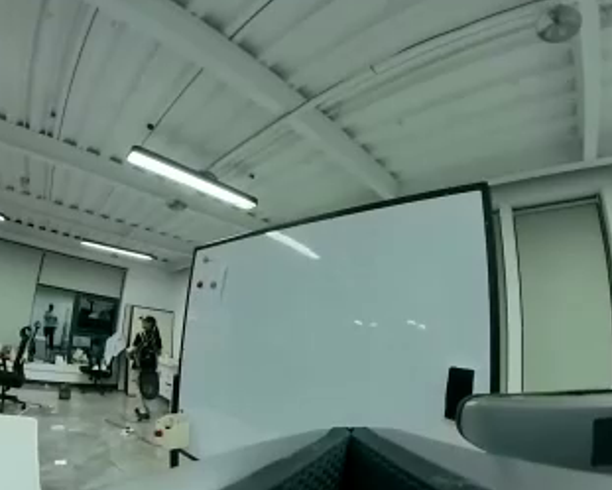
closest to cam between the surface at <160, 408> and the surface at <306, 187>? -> surface at <306, 187>
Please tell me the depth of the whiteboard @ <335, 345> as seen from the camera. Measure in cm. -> 77
